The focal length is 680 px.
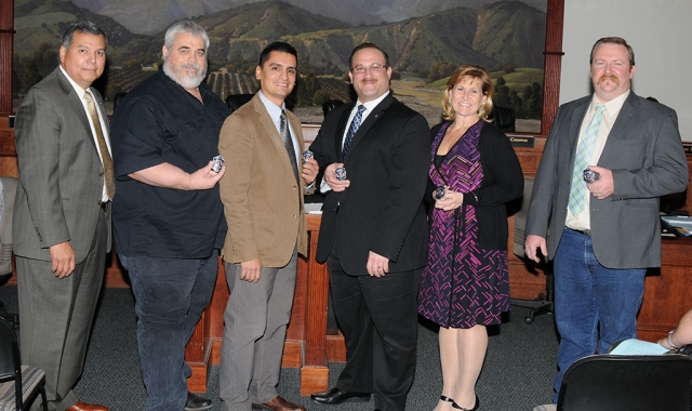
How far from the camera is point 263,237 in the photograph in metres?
3.03

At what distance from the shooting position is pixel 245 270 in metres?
2.99

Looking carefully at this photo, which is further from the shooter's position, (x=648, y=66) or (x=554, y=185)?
(x=648, y=66)

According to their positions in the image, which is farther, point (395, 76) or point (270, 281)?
point (395, 76)

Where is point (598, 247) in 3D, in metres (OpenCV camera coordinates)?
(1.16, 0.19, 3.09)

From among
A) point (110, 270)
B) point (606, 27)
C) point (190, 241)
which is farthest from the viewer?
point (606, 27)

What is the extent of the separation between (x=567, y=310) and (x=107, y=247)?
2.26 m

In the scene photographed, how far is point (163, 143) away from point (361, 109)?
930 mm

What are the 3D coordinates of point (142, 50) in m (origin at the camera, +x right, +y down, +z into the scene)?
(-2.41, -1.83, 7.99)

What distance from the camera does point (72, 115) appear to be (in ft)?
9.66

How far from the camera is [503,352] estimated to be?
450 centimetres

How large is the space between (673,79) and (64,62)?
6.71 metres

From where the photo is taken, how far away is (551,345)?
4672 millimetres

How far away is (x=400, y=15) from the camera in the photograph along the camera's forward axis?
26.7ft

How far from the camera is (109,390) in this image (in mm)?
3652

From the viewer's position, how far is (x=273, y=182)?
9.91 feet

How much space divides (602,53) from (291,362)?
2.42 meters

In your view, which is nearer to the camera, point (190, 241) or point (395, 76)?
point (190, 241)

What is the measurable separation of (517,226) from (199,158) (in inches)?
119

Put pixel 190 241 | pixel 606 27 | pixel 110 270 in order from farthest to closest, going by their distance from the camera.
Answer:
pixel 606 27, pixel 110 270, pixel 190 241

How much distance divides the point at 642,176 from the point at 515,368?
169 centimetres

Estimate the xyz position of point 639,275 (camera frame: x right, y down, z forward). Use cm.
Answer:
(136, 32, 314)

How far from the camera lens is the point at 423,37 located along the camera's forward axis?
26.8ft
